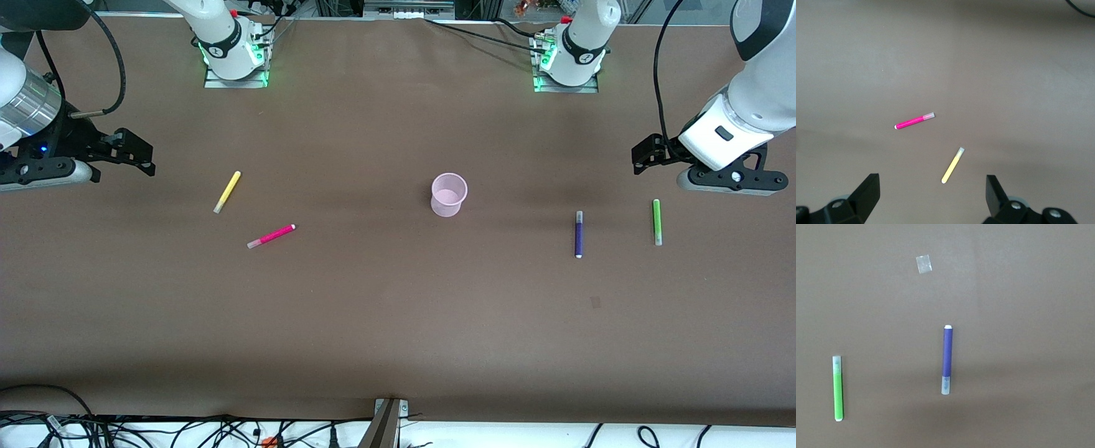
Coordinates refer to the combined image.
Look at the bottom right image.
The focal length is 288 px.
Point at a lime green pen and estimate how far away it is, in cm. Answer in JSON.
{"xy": [837, 388], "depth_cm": 56.5}
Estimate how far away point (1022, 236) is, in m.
0.499
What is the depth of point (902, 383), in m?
0.565
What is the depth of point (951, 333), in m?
0.535
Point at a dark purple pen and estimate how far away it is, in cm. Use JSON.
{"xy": [945, 360], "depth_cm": 54.5}
